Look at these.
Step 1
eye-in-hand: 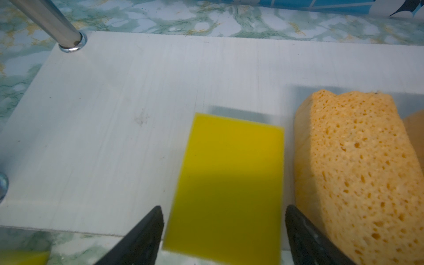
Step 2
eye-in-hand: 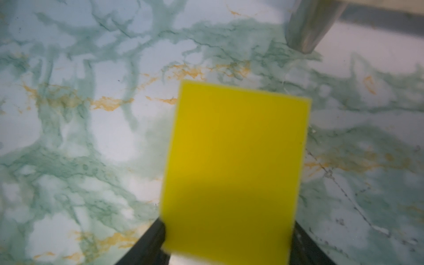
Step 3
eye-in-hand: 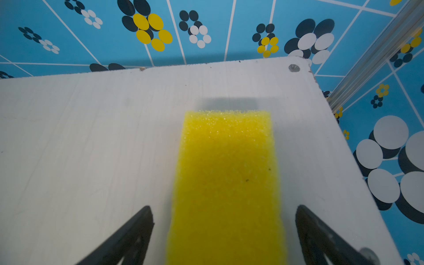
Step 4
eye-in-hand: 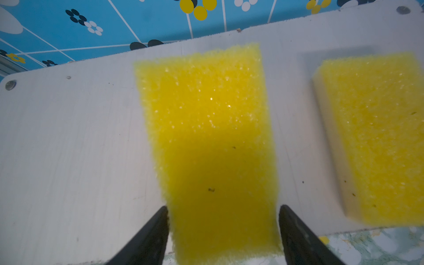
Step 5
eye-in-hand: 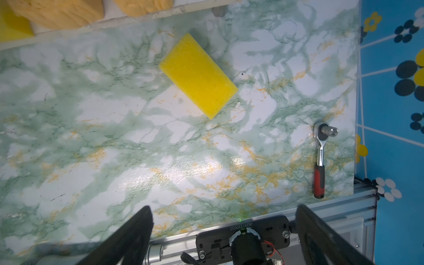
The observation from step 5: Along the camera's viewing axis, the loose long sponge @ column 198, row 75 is 23.6 cm out.
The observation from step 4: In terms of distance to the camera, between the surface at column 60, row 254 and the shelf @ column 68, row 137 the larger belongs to the shelf @ column 68, row 137.
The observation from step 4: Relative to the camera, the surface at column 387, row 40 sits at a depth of 14.9 cm.
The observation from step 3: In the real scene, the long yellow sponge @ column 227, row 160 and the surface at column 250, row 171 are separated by 1.6 cm, point to point.
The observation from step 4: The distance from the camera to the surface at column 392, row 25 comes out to 15.4 cm.
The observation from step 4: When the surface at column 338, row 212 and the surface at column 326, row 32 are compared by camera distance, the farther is the surface at column 326, row 32.
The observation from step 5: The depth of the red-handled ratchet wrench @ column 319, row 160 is 29.9 cm.
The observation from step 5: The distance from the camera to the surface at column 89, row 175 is 26.3 cm.
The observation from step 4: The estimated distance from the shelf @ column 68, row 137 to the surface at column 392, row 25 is 35.2 cm.
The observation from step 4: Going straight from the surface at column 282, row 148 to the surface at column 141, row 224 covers 12.7 cm.
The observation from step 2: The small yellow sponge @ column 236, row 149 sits 7.6 cm from the camera.
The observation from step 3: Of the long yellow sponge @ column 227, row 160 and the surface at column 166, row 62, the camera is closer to the long yellow sponge @ column 227, row 160.
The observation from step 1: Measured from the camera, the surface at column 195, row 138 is 11.0 cm away.
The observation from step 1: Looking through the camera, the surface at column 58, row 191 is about 12.0 cm away.
